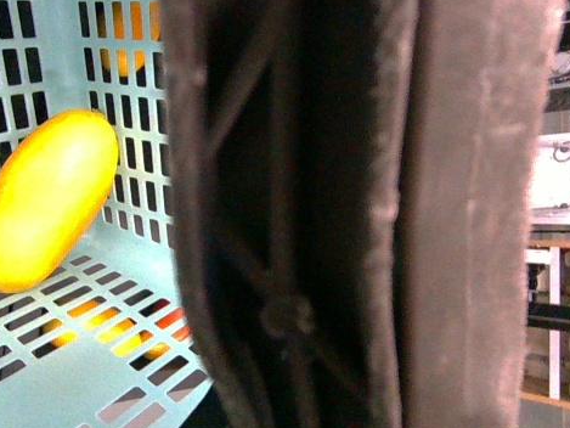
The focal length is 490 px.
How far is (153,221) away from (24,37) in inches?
5.39

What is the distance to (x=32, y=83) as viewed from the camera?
0.969 feet

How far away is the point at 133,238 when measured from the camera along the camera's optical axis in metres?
0.33

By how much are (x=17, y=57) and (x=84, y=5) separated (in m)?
0.05

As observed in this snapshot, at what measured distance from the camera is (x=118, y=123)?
0.31 meters

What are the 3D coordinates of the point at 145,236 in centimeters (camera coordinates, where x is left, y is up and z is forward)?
(9.5, -1.5, 33.0)

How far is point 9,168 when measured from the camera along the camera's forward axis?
0.28 metres

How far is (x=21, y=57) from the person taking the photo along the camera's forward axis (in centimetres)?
28.8

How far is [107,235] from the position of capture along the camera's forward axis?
333mm

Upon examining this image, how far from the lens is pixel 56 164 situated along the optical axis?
0.28 meters

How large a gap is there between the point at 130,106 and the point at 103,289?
11.6 centimetres

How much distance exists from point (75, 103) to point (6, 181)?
0.223 ft

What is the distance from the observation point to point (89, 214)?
0.31 m

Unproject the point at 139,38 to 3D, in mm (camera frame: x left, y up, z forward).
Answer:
(90, 108, 294)

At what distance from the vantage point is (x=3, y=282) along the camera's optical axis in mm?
282

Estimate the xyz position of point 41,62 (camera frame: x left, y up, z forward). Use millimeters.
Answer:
(150, 94, 295)

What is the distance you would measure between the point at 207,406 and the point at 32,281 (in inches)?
9.58

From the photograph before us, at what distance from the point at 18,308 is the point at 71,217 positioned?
61 mm
